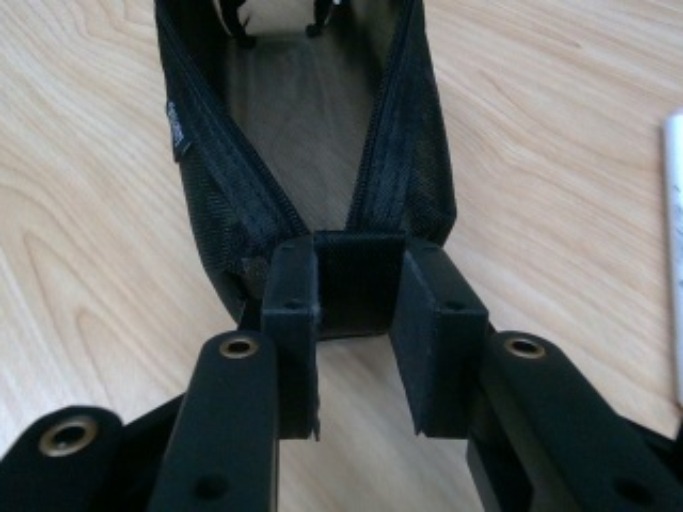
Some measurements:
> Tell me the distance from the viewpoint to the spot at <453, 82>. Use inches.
9.7 inches.
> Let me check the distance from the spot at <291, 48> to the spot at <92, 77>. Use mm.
112 millimeters.
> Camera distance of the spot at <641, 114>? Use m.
0.235 meters.
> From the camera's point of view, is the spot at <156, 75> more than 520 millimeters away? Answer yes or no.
No.
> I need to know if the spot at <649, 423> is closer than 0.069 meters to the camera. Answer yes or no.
No.
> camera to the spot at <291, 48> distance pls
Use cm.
25.6 centimeters.
